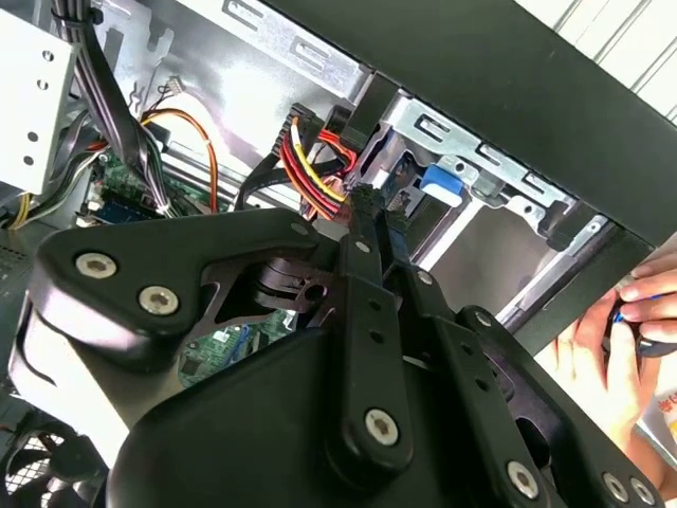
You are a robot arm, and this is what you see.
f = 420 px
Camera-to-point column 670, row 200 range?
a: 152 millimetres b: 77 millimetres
a: 152 millimetres
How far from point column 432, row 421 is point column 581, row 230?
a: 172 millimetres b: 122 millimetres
b: 122 millimetres
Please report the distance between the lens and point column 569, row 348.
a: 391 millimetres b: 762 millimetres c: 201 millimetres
a: 391 millimetres
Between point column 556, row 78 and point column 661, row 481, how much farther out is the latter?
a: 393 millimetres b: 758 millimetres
a: 393 millimetres
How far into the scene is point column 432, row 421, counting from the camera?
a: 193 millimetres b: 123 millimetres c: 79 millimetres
c: 79 millimetres
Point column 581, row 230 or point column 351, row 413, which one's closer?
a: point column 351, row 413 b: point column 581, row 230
a: point column 351, row 413
